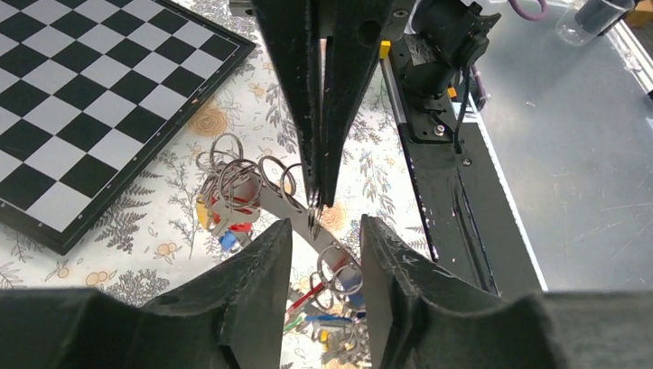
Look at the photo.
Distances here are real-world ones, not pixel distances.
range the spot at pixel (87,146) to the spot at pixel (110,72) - 9.7 cm.
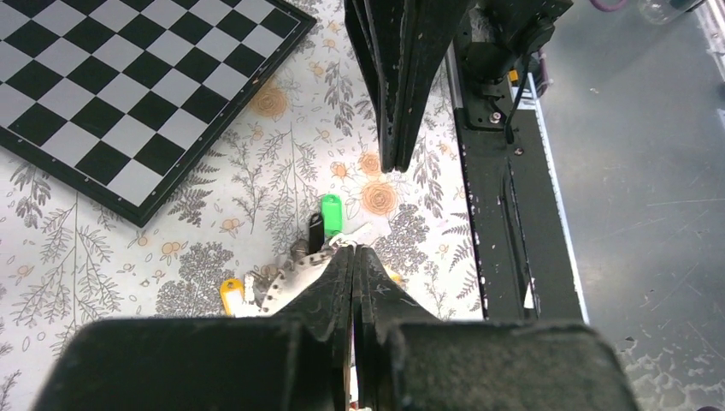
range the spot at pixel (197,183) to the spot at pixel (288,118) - 12.5 cm.
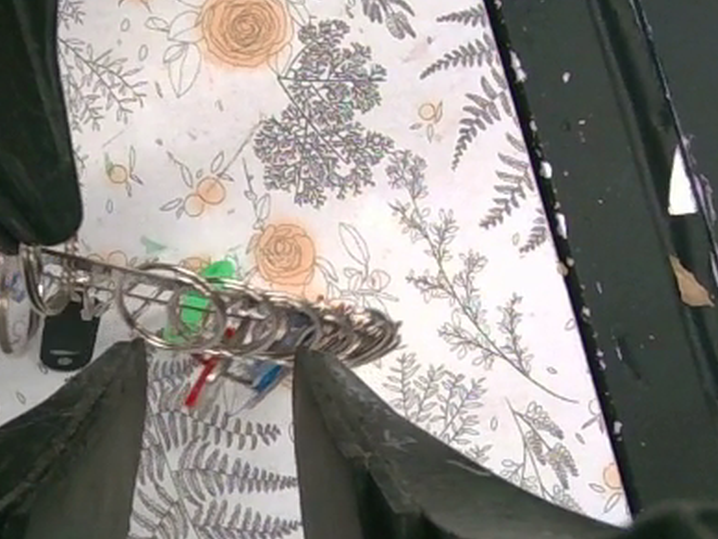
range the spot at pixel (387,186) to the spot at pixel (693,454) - 17.0 cm.
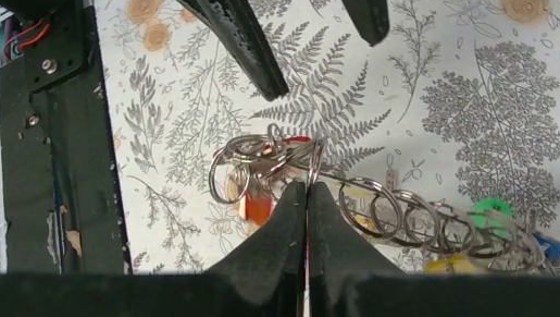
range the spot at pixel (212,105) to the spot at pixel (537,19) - 25.4 cm.
